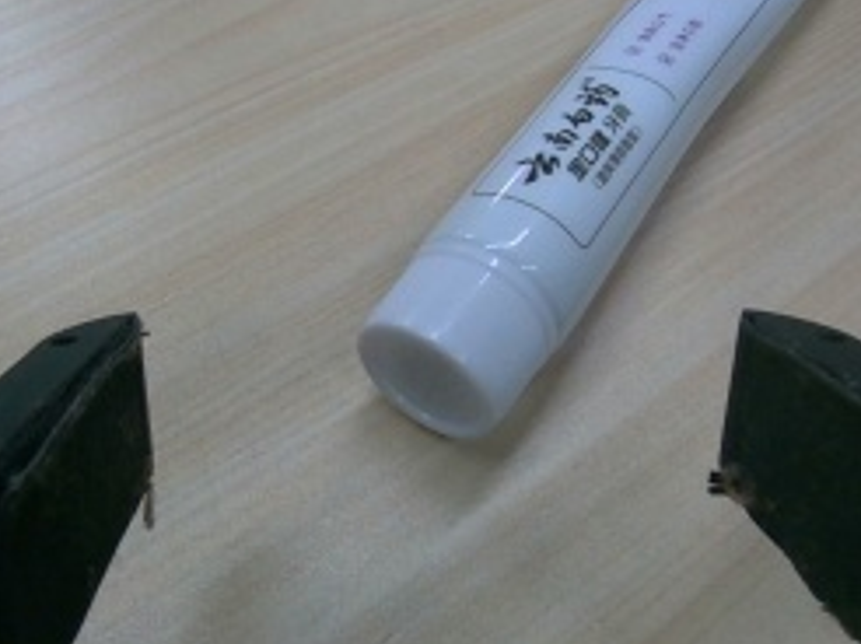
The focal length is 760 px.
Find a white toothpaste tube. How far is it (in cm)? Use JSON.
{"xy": [474, 320], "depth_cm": 11.8}
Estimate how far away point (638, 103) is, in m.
0.145
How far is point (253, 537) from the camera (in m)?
0.126
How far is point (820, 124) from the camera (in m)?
0.181
